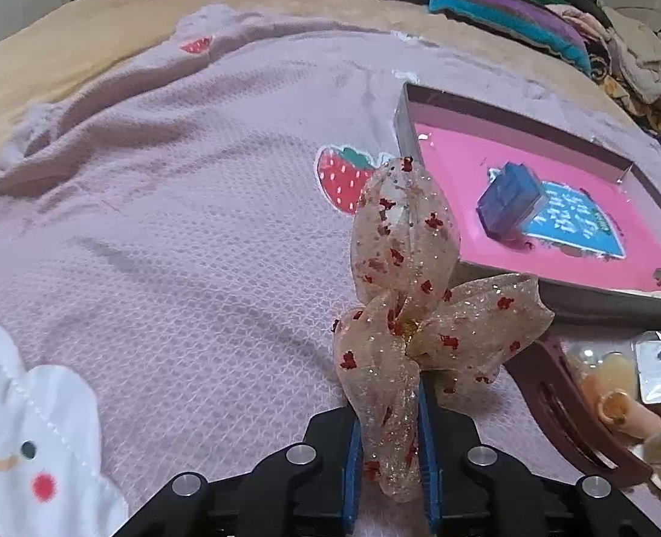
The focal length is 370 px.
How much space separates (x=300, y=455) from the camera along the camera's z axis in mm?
74

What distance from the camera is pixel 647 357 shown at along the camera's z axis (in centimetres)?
16.2

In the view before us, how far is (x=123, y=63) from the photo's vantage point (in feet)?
1.271

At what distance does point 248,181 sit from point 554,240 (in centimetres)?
22.1

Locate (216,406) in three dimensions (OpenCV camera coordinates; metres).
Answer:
(-0.048, 0.055, 0.140)

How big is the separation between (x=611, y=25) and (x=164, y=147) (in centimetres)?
210.5

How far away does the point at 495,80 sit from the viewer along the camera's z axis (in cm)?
47.9

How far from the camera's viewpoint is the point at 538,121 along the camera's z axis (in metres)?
0.321

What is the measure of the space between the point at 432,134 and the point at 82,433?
0.340m

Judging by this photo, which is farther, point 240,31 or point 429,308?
point 240,31

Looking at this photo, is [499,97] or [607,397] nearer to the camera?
[607,397]

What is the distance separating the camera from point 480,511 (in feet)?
0.181

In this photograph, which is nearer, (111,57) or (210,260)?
(210,260)

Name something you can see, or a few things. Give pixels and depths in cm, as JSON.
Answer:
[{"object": "ribbon bow", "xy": [421, 303], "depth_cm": 11.9}, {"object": "bed", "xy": [147, 213], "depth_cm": 20.6}]

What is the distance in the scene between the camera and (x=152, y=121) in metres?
0.241

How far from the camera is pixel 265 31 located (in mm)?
420

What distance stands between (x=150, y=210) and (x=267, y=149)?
0.090 metres

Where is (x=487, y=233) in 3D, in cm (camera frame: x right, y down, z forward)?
(10.4, -2.5, 23.3)
